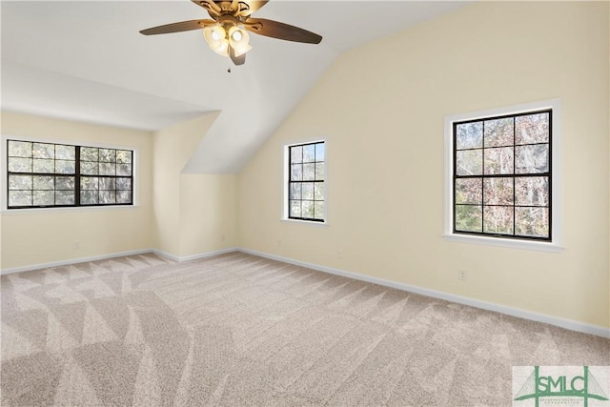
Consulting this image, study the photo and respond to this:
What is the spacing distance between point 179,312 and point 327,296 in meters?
1.73

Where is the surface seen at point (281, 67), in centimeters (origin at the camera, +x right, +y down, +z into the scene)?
(-33, -193, 423)

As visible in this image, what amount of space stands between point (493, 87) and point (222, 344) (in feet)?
12.4

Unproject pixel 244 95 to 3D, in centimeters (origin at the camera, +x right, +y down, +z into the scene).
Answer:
(-90, -161, 446)

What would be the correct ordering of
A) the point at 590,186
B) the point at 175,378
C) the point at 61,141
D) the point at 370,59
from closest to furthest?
the point at 175,378 < the point at 590,186 < the point at 370,59 < the point at 61,141

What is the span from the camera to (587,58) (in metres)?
2.75

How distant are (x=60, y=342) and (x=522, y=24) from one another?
17.5 ft

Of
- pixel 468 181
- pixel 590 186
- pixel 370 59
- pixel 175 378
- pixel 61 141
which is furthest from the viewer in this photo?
pixel 61 141

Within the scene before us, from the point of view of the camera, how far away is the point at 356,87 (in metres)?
4.38

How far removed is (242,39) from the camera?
2.28 m

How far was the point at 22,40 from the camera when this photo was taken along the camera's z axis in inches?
106

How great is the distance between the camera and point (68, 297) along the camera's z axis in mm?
3670

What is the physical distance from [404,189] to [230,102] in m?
2.81

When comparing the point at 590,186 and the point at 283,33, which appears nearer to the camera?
the point at 283,33

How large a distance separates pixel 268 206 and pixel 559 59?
4.58 meters

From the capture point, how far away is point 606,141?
8.80ft

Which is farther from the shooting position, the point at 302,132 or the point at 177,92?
the point at 302,132

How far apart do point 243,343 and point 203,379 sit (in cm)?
54

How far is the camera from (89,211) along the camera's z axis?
545cm

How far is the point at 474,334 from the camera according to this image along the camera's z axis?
2.80 metres

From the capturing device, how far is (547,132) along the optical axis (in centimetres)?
305

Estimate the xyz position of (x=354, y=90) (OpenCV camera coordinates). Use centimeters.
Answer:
(72, -167, 441)

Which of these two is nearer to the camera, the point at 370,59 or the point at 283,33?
the point at 283,33
